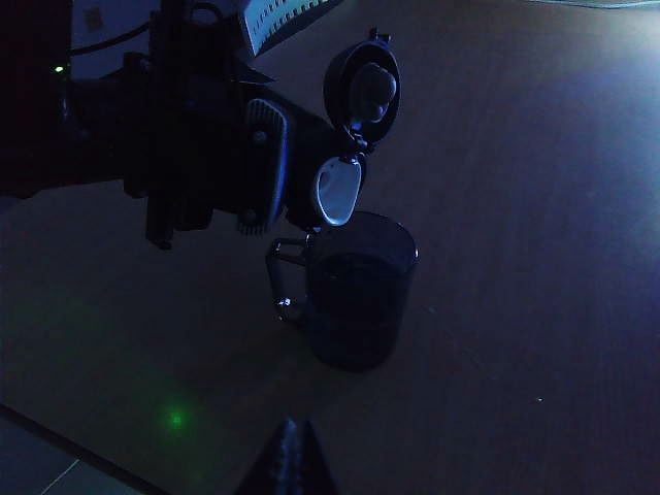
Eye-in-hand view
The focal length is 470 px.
**Question:** Range to the tilted black thermos cup located at x=310, y=155? Answer in a sentence.
**Answer:** Seen from the camera, the tilted black thermos cup located at x=310, y=155 lies at a depth of 282 millimetres.

**Question:** Which of the surface at x=431, y=19 and the surface at x=146, y=446 is the camera farther from? Answer in a sentence.
**Answer:** Looking at the surface at x=431, y=19 and the surface at x=146, y=446, the one further back is the surface at x=431, y=19.

**Question:** For this photo, is the surface at x=137, y=266 or the surface at x=392, y=248 closer to the camera? Answer in a sentence.
**Answer:** The nearer to the camera, of the surface at x=137, y=266 and the surface at x=392, y=248, is the surface at x=392, y=248.

